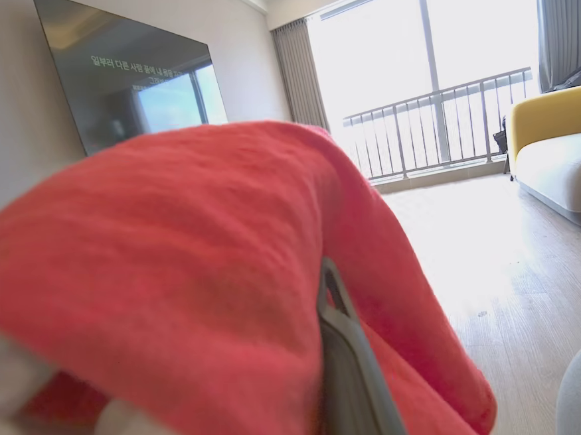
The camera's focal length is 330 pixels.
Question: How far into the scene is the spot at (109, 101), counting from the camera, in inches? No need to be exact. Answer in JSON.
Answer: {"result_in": 64}

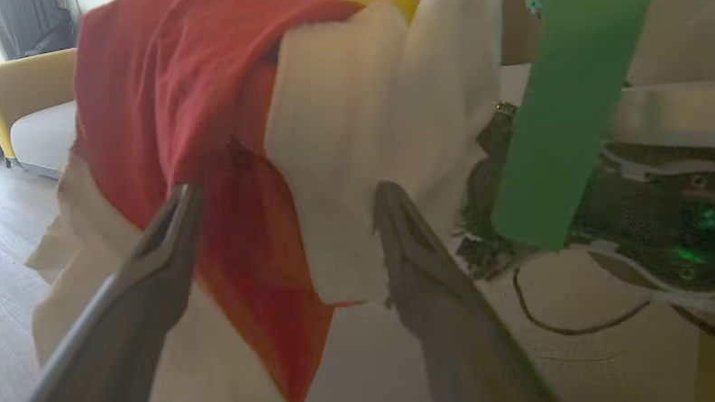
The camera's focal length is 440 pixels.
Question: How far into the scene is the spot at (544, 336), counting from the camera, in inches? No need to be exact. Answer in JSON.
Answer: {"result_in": 16}

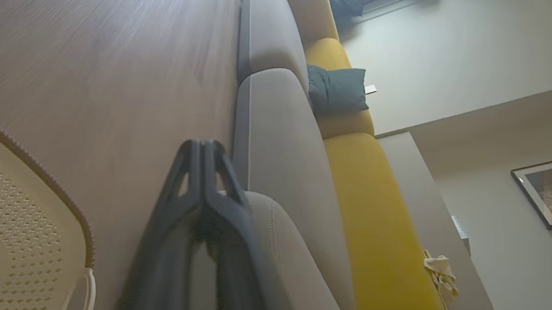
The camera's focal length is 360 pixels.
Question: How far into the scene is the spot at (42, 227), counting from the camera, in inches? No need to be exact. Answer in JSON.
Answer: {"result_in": 18}

